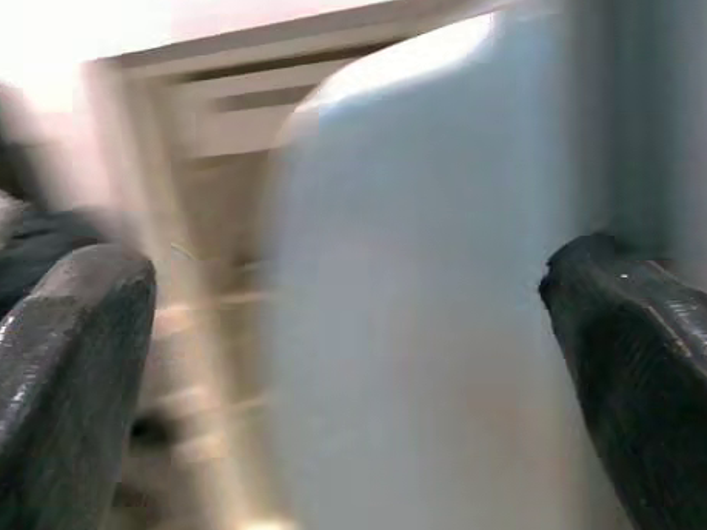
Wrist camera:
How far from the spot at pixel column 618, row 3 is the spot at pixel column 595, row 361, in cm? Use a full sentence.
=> The distance from the spot at pixel column 595, row 361 to the spot at pixel column 618, row 3 is 5 centimetres.
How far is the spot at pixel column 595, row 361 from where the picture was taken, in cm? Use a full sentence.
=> Relative to the camera, the spot at pixel column 595, row 361 sits at a depth of 9 centimetres.
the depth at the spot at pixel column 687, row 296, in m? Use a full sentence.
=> The distance from the camera to the spot at pixel column 687, row 296 is 0.08 metres.
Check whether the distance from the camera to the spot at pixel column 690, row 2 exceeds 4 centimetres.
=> Yes
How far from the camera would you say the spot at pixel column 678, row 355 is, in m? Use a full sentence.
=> The spot at pixel column 678, row 355 has a depth from the camera of 0.07 metres.
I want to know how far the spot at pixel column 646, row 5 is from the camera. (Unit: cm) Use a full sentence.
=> The z-distance from the camera to the spot at pixel column 646, row 5 is 8 centimetres.
